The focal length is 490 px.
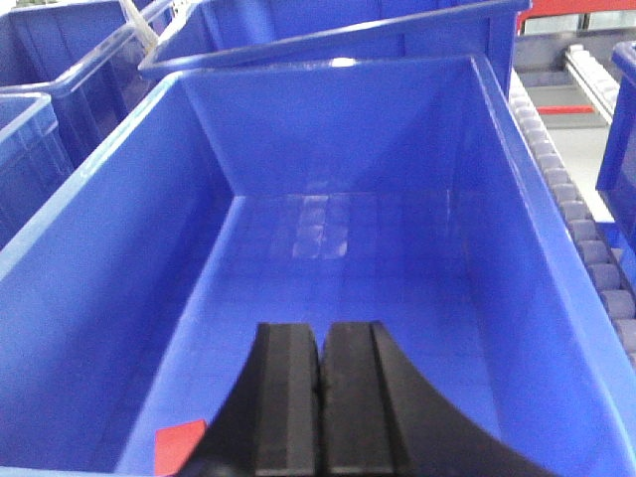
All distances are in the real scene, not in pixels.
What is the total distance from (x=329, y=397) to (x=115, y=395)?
0.39 m

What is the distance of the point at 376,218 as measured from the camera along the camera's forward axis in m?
0.58

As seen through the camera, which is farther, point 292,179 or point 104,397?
point 292,179

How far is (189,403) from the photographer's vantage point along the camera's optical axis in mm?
412

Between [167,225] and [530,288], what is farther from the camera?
[167,225]

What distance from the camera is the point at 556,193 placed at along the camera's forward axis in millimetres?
606

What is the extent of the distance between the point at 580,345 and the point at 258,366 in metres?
0.19

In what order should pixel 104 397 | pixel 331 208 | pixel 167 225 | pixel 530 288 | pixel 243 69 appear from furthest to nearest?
pixel 331 208, pixel 243 69, pixel 167 225, pixel 104 397, pixel 530 288

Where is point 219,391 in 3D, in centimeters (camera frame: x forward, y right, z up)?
(41.9, -8.5, -14.5)

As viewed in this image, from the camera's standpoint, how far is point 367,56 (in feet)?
1.99

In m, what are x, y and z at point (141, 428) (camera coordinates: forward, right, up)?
(0.396, -0.142, -0.167)

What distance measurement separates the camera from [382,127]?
57.3 cm

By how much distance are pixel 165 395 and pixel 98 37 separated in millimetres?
818

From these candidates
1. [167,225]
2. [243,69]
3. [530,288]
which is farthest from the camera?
[243,69]

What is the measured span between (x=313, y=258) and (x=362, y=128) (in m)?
0.17

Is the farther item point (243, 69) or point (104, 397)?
point (243, 69)

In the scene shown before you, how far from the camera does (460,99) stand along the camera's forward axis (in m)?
0.54

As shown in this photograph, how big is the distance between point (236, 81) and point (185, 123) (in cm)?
7.6

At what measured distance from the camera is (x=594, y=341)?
223 millimetres

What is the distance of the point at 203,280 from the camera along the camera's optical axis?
1.735 feet

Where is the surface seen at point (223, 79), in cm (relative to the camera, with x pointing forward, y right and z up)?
(56.4, -11.0, 16.3)

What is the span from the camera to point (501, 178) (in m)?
0.37

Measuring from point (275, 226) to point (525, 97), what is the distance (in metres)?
0.50
